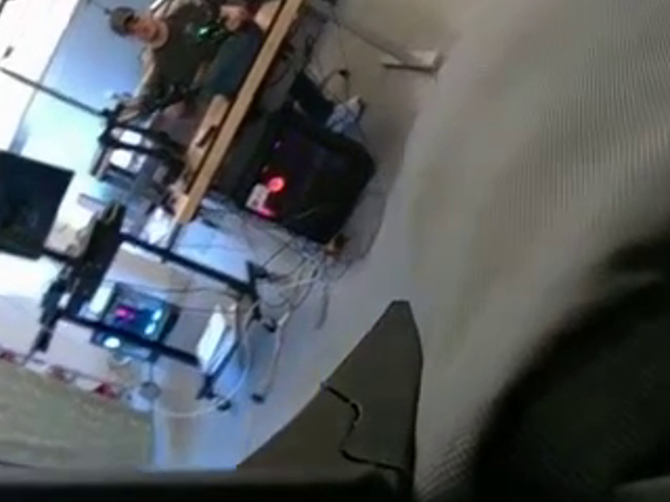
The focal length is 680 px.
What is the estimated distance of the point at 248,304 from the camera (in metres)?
3.610

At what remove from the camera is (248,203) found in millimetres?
3149

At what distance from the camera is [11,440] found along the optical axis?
3496mm

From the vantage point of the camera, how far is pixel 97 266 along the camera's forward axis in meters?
3.226

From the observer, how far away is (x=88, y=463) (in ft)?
11.643

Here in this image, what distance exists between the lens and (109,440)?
3.652 m

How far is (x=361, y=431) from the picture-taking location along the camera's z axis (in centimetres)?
6.4

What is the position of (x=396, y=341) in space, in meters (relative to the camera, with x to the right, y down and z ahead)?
(0.008, 0.011, 0.086)

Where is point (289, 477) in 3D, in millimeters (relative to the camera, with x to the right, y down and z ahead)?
(-2, 12, 36)

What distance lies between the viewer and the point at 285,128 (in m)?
3.050

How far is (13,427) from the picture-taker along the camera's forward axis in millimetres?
3534

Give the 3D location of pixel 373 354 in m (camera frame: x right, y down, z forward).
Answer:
(0.005, 0.012, 0.083)
